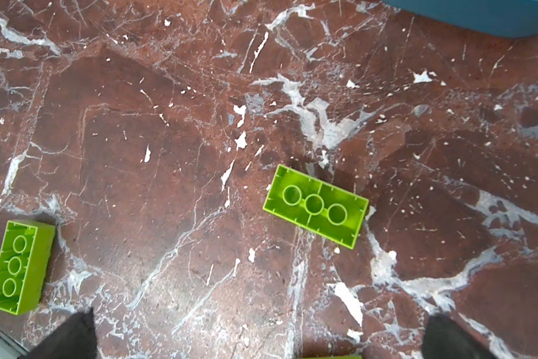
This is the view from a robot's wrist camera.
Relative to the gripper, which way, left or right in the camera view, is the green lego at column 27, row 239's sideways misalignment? left
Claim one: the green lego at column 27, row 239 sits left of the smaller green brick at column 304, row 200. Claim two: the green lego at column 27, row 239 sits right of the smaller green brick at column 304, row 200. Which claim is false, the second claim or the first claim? the second claim
